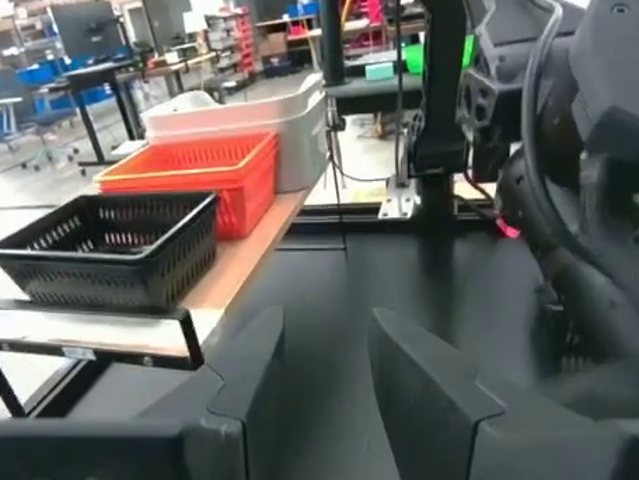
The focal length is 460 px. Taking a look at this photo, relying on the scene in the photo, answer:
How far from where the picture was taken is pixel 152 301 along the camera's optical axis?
0.31 meters

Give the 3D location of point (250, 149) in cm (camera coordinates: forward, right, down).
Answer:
(47.5, -7.4, -9.5)

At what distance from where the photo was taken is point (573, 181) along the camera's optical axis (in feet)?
0.72

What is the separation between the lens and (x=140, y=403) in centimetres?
45.2

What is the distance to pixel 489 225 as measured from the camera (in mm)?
668

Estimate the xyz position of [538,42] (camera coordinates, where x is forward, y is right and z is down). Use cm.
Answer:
(24.7, 11.5, -10.3)

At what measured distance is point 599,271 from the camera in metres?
0.21

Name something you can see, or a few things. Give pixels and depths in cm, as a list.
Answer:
- shelf (241, 271): 36.9 cm

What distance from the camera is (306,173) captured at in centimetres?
50.3

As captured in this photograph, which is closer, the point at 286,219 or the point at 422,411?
the point at 422,411

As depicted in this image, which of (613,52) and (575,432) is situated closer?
(575,432)

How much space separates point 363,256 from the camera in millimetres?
649

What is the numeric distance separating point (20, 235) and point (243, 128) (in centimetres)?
23.0

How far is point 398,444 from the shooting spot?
8.6 cm

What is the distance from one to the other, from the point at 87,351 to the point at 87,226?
0.499 feet

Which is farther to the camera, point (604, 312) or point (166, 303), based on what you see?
point (166, 303)

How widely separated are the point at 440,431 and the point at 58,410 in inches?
19.89

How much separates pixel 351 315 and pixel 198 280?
0.23 metres
